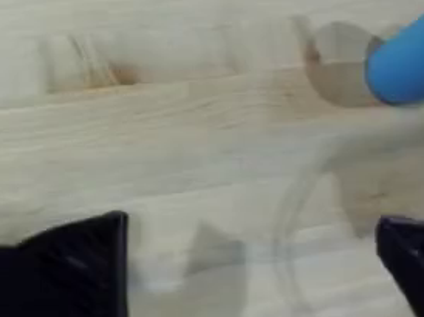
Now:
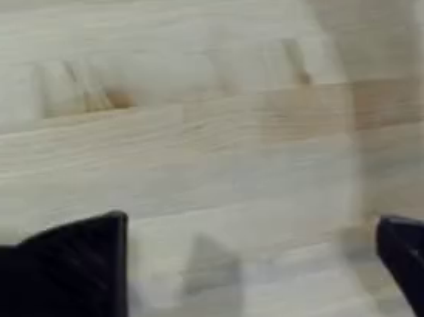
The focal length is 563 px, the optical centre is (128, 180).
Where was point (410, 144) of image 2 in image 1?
[421, 125]
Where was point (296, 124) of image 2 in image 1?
[305, 103]
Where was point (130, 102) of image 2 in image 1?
[136, 79]
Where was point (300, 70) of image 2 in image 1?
[311, 48]
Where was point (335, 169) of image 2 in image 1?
[343, 149]
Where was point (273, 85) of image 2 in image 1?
[282, 63]
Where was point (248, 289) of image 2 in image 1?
[253, 270]
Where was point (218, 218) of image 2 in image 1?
[224, 198]
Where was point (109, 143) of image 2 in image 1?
[114, 119]
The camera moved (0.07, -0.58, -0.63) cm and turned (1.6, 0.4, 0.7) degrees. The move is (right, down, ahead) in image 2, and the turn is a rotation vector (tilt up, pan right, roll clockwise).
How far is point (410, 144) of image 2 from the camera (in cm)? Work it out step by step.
Match in image 1: (421, 125)
Lens distortion: small
With the camera's turn undone = (421, 125) rotated by (-1.6, -0.4, -0.7) degrees = (415, 137)
Disparity in y = 137 - 144 = -7 px, too small to triangulate
Estimated depth: about 51.4 cm
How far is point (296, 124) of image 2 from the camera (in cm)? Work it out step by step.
Match in image 1: (305, 103)
Lens distortion: small
With the camera's turn undone = (305, 103) rotated by (-1.6, -0.4, -0.7) degrees = (299, 117)
Disparity in y = 117 - 124 = -7 px, too small to triangulate
Estimated depth: about 49.4 cm
